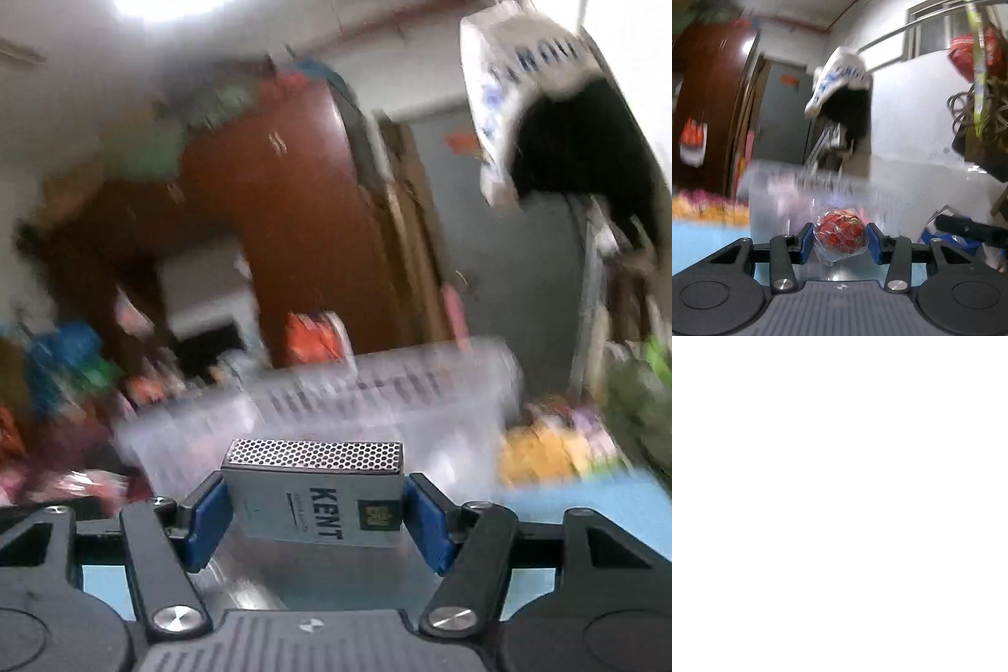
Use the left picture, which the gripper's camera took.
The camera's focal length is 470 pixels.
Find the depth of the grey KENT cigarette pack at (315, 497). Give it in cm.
11.9 centimeters, roughly.
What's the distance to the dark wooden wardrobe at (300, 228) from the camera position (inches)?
Maybe 102.2 inches.
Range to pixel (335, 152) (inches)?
97.9 inches, roughly.
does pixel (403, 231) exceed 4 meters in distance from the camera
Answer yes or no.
No
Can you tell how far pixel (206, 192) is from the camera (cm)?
It's 279.2 centimeters away.
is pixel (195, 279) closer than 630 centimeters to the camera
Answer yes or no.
Yes
